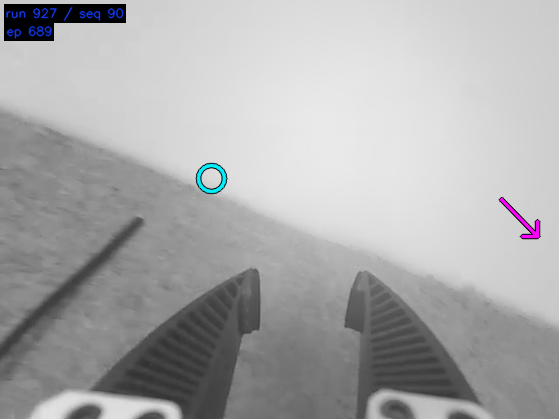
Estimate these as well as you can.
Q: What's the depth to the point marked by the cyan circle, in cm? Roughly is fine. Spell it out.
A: Twenty-six centimetres.
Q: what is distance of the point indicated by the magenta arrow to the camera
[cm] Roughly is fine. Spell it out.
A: Twenty-five centimetres.
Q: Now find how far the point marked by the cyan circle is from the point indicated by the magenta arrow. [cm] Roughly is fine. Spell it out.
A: Twenty-one centimetres.
